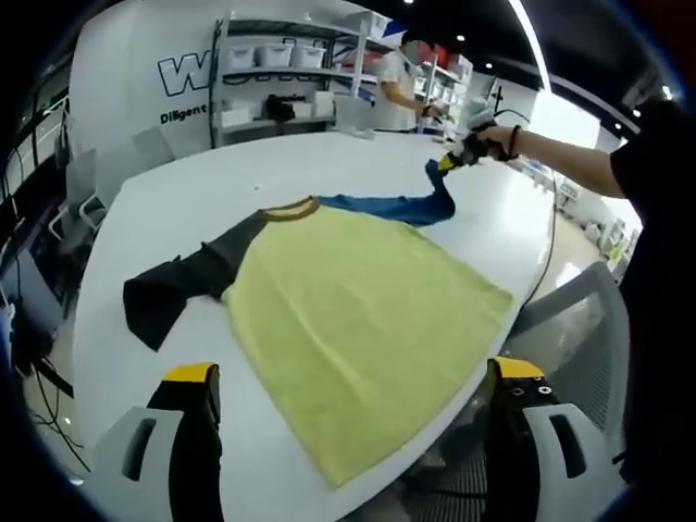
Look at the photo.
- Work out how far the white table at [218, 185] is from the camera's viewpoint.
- approximately 52.4 cm
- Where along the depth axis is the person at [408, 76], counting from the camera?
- approximately 121.5 cm
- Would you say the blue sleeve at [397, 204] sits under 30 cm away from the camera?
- no
